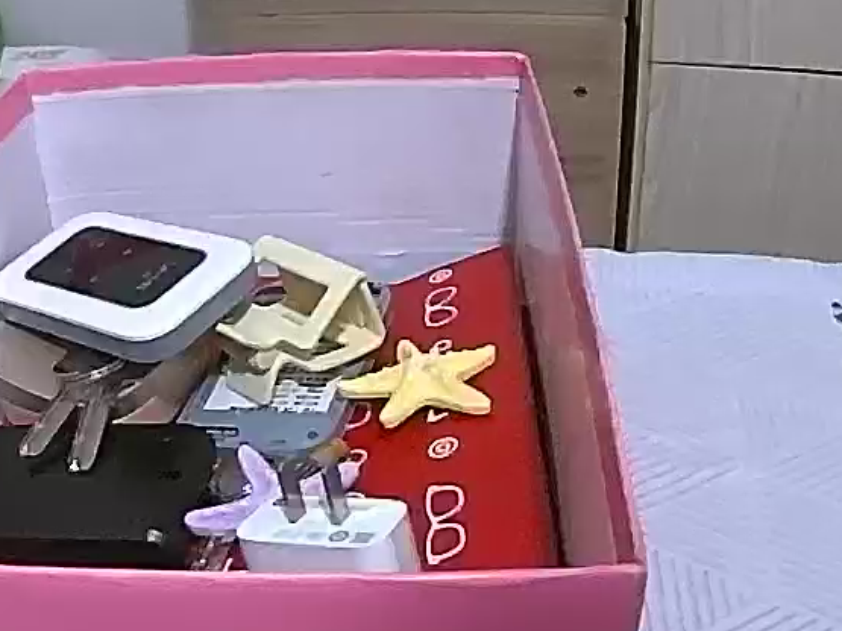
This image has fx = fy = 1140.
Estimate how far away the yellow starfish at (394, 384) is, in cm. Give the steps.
Physical size ≈ 4.8 cm
Edge pixels: (341, 393), (480, 371)
Size in the image = √((480 − 341)² + (393 − 371)²) = 141 px
Distance = focal length × physical size / size in the image = 1140 × 4.8 / 141 = 38.8 cm
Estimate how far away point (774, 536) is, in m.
0.36
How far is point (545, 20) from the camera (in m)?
1.19
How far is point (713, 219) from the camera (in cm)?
128.4
